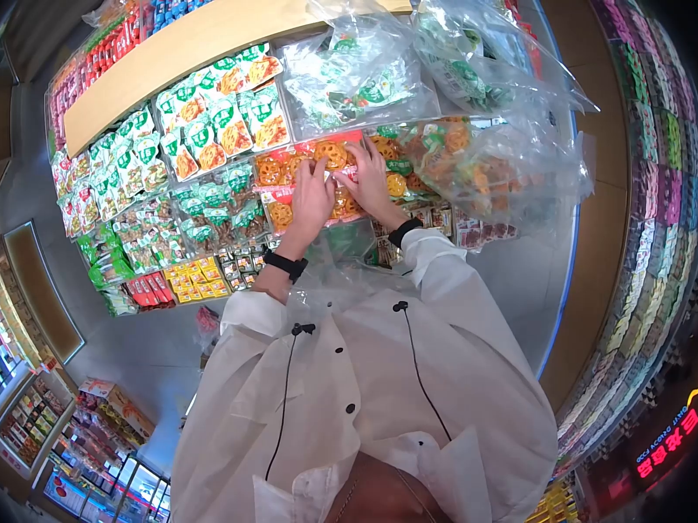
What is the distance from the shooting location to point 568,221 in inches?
55.26

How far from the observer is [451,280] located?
1.290 feet

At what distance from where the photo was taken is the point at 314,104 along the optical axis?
1.335 feet

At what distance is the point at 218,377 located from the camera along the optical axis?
0.938ft

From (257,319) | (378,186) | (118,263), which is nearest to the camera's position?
(257,319)

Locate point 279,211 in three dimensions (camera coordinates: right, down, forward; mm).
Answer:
(-164, -120, 612)

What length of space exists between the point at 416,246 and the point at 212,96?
18.65 inches

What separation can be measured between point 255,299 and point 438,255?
0.995 feet

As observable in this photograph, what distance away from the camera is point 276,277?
42.3 centimetres

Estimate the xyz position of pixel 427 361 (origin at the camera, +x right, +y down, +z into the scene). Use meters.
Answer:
(0.092, 0.113, 0.281)

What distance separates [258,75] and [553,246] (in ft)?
6.360

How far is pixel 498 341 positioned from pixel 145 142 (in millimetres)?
702

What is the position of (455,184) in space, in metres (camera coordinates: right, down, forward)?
(0.221, -0.157, 0.501)

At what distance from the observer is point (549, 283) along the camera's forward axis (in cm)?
160.8

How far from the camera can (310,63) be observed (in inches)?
14.24

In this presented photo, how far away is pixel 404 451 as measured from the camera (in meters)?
0.168

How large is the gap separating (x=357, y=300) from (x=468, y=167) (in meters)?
0.346

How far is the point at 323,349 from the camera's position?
0.367 m

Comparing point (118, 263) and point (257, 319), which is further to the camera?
point (118, 263)

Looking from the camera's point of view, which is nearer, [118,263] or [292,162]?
[292,162]

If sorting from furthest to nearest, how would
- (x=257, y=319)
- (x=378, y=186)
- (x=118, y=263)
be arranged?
1. (x=118, y=263)
2. (x=378, y=186)
3. (x=257, y=319)

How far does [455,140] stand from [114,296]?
1423mm

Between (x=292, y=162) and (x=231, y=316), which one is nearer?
(x=231, y=316)
